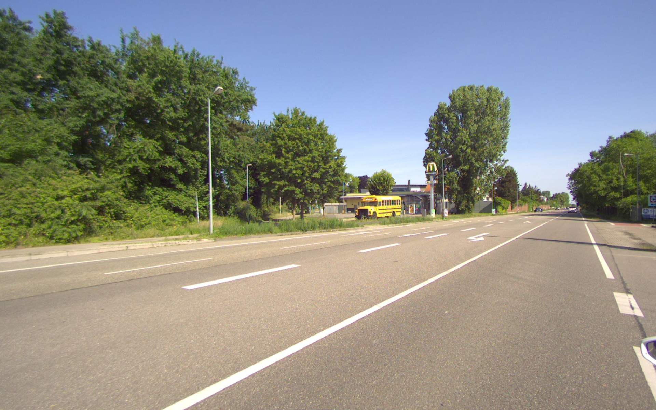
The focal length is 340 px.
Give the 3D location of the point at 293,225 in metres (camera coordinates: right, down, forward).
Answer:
(-2.34, 1.11, 21.24)

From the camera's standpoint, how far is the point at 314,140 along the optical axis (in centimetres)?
2816

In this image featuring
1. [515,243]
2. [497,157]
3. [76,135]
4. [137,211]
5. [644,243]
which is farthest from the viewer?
[497,157]

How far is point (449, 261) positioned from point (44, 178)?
19557mm

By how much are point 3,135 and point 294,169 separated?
54.4 feet

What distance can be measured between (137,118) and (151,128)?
16.6ft

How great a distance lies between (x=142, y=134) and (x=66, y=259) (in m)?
17.6

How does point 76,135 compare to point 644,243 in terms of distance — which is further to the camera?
point 76,135

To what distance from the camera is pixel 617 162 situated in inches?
1915

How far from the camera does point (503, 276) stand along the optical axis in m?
6.98

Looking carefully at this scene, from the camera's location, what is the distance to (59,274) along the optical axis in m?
7.50

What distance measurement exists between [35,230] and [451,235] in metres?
19.1

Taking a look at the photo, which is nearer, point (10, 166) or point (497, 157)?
point (10, 166)

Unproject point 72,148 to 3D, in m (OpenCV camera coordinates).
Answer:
(-18.40, -4.02, 24.02)

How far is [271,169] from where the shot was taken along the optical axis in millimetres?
28637

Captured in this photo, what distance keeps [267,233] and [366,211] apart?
20.7 meters

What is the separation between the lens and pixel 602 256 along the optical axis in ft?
32.5

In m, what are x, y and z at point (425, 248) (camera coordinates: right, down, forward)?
(3.10, 1.29, 11.02)

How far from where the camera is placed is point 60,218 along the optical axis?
1547cm

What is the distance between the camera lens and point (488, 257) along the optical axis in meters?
9.28

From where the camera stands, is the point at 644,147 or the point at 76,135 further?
the point at 644,147

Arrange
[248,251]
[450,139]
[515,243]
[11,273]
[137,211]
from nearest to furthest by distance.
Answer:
[11,273] → [248,251] → [515,243] → [137,211] → [450,139]

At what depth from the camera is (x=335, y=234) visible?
17233 mm
